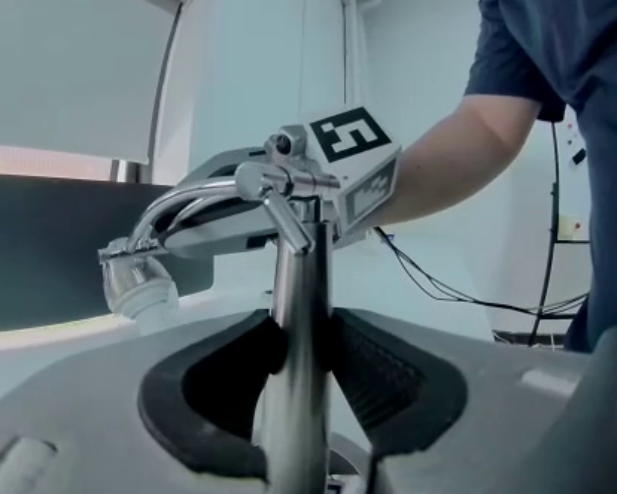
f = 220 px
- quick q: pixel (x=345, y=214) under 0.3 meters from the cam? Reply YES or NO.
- YES
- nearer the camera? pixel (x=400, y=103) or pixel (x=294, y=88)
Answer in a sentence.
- Pretty sure it's pixel (x=294, y=88).
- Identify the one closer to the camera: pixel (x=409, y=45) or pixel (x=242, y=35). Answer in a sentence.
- Pixel (x=242, y=35) is nearer.
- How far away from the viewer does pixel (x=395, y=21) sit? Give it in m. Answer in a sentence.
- The depth is 1.103 meters.
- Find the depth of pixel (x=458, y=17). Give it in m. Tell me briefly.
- 0.895 meters or so.
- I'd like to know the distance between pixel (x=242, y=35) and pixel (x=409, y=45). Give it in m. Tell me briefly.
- Straight line: 1.360 meters.
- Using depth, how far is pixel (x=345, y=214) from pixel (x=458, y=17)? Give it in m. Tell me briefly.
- Close to 2.015 meters.
